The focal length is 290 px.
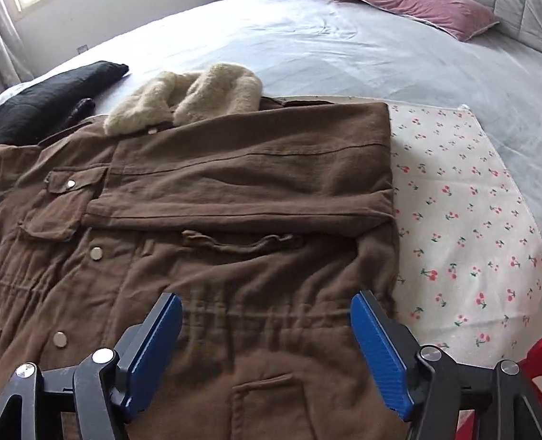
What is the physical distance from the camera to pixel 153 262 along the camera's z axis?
0.258 metres

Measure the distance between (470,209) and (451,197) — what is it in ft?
0.097

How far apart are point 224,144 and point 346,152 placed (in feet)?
0.488

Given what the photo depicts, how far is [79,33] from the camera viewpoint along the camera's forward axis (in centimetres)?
149.1

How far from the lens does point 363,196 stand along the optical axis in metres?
0.284

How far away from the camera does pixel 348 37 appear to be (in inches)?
27.80

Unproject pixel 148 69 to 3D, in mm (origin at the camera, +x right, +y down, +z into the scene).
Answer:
(-338, -417, 692)

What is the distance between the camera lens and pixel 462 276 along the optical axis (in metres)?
0.248

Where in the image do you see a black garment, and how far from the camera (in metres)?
[47, 108], 0.470 metres

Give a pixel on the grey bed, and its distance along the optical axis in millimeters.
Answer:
(363, 47), 647 millimeters

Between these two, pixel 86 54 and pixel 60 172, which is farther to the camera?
pixel 86 54

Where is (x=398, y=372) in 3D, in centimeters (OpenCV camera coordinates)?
(3.7, 4.4, 7.1)

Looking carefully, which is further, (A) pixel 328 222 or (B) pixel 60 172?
(B) pixel 60 172

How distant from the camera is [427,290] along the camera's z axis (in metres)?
0.244

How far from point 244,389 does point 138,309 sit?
113 mm

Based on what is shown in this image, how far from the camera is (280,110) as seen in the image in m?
0.365

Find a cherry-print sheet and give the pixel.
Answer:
[457, 217]

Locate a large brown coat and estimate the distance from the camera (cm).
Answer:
(180,247), 26.9 cm

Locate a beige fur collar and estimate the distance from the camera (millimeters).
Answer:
[190,96], 394 millimeters

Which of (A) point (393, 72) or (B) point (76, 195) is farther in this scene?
(A) point (393, 72)

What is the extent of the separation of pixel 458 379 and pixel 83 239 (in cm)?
34.7

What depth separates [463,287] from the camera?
0.790 feet
